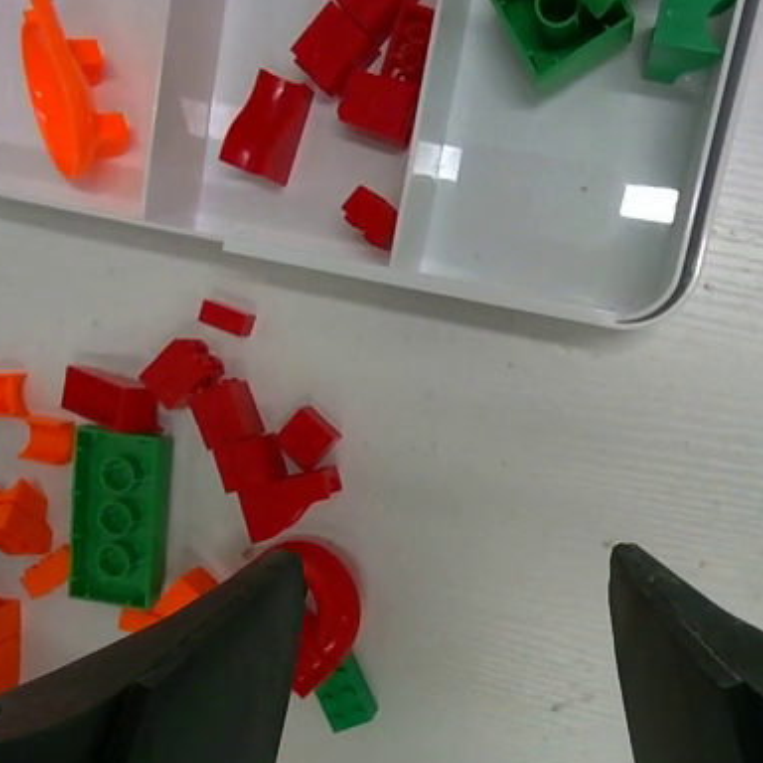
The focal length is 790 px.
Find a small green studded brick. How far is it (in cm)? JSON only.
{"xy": [684, 48], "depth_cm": 20.9}
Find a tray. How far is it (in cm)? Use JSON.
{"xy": [561, 207], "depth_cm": 24.9}
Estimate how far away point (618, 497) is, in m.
0.267
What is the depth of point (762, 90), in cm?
24.2
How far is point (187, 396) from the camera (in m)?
0.268
